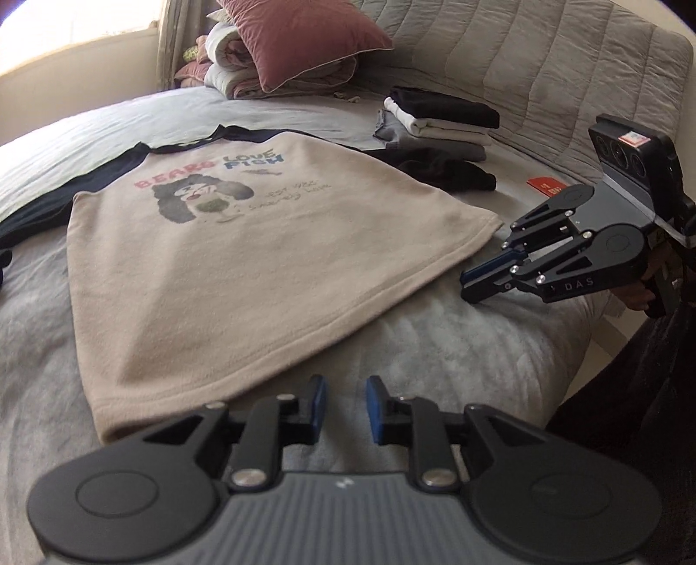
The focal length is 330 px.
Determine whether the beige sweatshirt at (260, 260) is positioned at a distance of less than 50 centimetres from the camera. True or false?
true
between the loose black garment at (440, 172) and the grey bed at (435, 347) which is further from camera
loose black garment
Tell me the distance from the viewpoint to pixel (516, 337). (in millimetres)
207
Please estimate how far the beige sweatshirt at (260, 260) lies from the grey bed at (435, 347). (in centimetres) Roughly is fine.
13
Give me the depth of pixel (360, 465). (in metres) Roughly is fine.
0.13
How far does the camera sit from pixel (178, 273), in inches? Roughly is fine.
8
